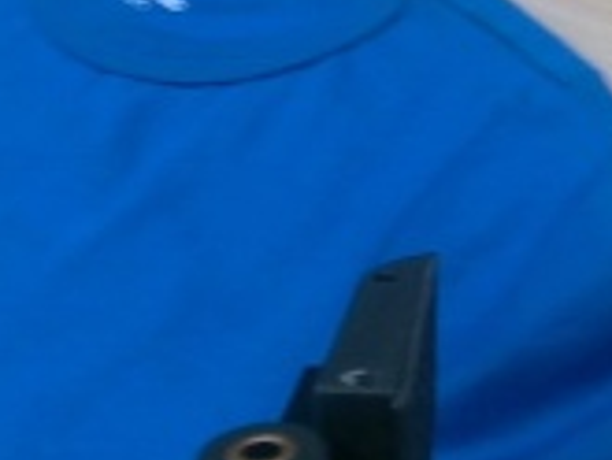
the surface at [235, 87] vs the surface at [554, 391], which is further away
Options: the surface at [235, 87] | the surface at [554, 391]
the surface at [235, 87]
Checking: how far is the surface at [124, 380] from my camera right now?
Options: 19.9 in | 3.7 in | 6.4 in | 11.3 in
6.4 in
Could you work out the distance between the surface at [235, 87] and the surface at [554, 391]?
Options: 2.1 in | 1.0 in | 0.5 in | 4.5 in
4.5 in
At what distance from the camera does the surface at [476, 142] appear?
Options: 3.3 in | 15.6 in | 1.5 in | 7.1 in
7.1 in
